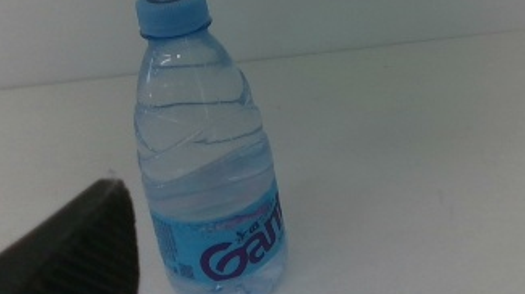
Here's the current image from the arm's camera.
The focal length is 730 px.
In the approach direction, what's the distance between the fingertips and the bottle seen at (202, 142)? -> ~20 centimetres
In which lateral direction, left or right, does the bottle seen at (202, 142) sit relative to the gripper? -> left
